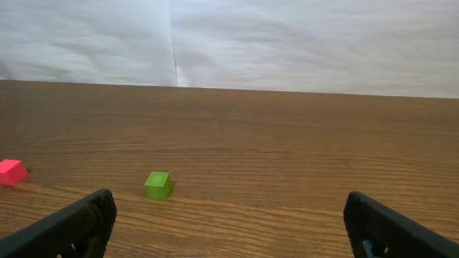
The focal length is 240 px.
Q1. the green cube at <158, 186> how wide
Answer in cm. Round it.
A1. 3 cm

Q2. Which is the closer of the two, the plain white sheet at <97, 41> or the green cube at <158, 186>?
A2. the green cube

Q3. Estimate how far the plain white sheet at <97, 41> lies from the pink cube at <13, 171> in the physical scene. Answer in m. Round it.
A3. 0.41 m

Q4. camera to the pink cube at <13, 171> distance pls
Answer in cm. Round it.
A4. 35 cm

